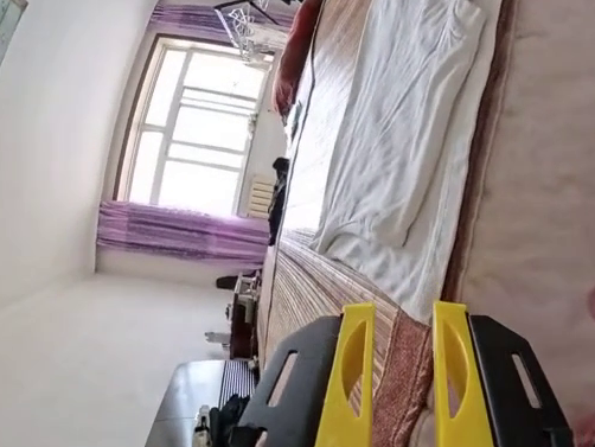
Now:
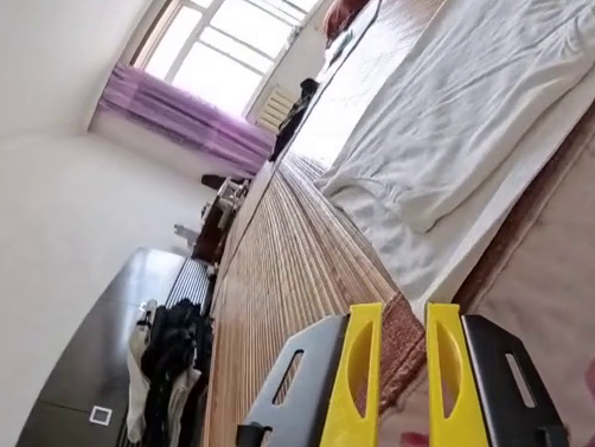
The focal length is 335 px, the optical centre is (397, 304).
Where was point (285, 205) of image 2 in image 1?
[294, 278]
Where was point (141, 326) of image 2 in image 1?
[200, 432]
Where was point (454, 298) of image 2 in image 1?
[442, 290]
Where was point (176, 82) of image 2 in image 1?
[161, 203]
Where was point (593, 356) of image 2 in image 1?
[588, 291]
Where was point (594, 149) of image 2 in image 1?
[508, 110]
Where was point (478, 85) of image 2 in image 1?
[405, 103]
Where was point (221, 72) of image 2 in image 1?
[199, 180]
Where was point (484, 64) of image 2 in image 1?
[404, 83]
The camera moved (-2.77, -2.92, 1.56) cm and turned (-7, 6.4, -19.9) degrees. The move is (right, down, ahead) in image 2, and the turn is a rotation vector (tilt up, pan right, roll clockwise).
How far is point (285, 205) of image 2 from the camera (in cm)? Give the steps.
In image 1: (294, 278)
Lens distortion: too large to triangulate
Depth by eye ≈ 86.8 cm
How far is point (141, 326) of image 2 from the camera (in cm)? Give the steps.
In image 1: (200, 432)
Lens distortion: too large to triangulate
Depth by eye ≈ 93.1 cm
